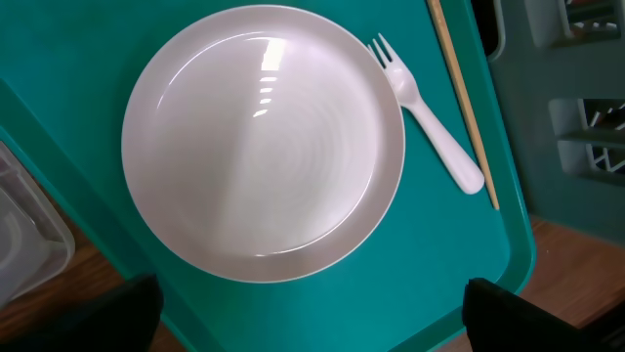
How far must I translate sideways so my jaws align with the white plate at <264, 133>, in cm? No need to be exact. About 3 centimetres left.
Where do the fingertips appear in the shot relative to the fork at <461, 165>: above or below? In the shot, the fingertips are below the fork at <461, 165>.
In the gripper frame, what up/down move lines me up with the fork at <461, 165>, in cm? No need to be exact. Move the gripper 3 centimetres down.
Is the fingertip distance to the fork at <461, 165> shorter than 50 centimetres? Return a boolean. True
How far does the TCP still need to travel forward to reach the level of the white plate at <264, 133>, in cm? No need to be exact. Approximately 14 centimetres.
